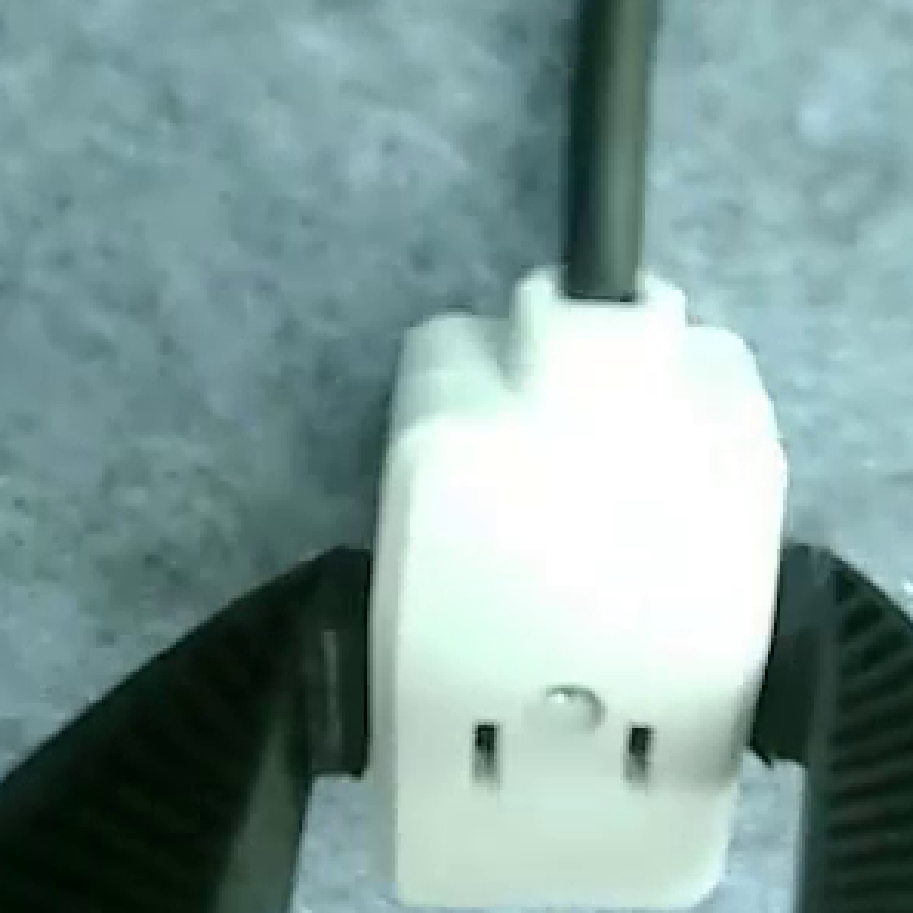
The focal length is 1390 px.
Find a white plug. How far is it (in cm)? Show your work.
Pixel: (581, 507)
Opposite edges: (373, 578), (772, 612)
Span in pixels = sqrt((772 - 373)^2 + (612 - 578)^2) = 400 px
True span: about 2.9 cm
Distance from the camera = focal length * true span / span in pixels = 1390 * 2.9 / 400 = 10.1 cm
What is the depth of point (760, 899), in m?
0.163
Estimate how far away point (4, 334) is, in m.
0.121
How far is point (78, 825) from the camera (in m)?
0.091
